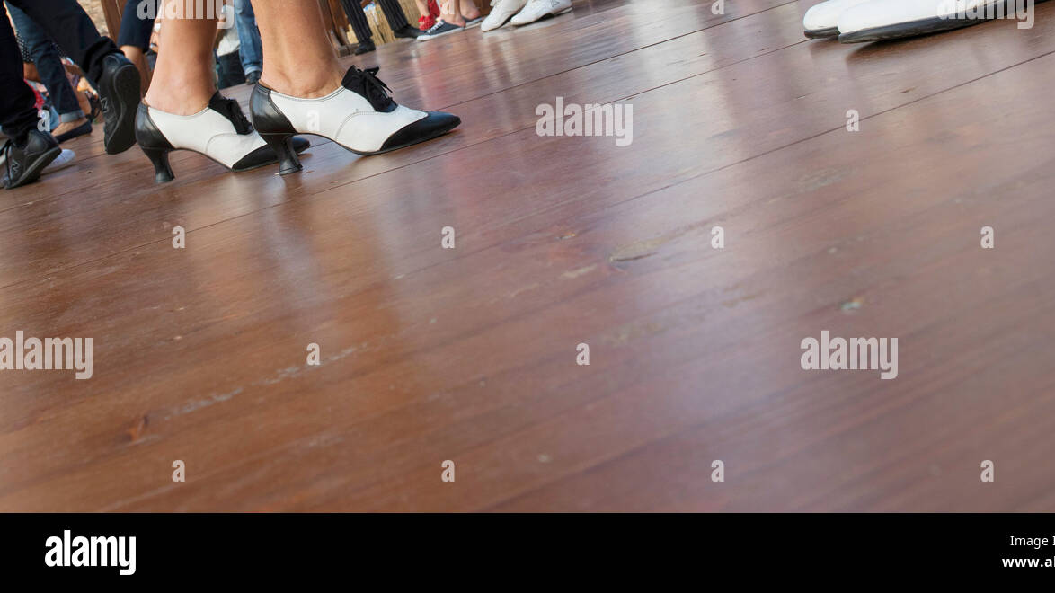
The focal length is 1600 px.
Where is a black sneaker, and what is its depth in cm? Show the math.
Position in the image: (119, 101)
Edge pixels: (119, 53), (119, 154)
Apparent span = 154 - 53 = 101 px
Actual span ≈ 24.1 cm
Distance from the camera = focal length × actual span / apparent span = 1600 × 24.1 / 101 = 381.8 cm
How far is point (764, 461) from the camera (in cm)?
205.2
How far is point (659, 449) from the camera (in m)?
2.08
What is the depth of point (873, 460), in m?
2.03
